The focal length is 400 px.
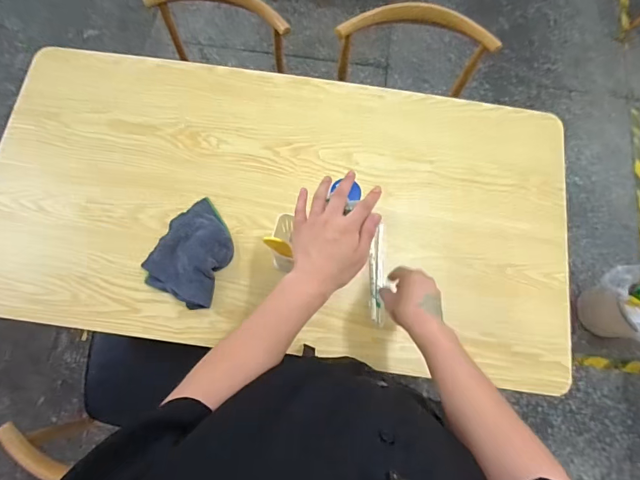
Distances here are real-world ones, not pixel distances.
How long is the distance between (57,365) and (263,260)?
104.5 cm

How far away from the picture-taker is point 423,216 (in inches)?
31.18

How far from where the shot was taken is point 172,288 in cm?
73.1

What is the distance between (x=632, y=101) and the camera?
1.66m

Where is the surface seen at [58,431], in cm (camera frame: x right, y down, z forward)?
(-52.7, 38.7, 79.1)

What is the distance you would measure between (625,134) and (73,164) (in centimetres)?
192.1

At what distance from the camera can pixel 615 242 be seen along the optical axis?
4.925 feet

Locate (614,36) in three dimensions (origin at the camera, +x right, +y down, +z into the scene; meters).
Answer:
(1.261, -0.872, 1.717)

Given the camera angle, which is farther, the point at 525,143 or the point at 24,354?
the point at 24,354

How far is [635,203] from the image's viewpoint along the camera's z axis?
1.55 m

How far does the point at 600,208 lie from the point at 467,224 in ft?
3.61

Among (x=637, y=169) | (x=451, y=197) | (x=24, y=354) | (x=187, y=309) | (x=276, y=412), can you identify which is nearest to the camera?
(x=276, y=412)

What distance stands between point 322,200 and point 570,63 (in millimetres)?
1708

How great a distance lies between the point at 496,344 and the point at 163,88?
84.8cm

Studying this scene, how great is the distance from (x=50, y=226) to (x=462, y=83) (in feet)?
3.55

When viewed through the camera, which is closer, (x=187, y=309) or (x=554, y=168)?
(x=187, y=309)

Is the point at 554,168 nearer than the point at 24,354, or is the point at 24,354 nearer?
the point at 554,168

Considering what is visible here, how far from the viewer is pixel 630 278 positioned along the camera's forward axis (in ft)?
4.08

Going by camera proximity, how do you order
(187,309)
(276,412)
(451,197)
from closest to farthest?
1. (276,412)
2. (187,309)
3. (451,197)

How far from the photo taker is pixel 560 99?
1619 millimetres

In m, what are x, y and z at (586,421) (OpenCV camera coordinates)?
(0.903, 0.616, 1.358)

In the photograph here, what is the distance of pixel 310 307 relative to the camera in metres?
0.49

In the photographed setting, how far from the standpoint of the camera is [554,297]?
2.510 feet
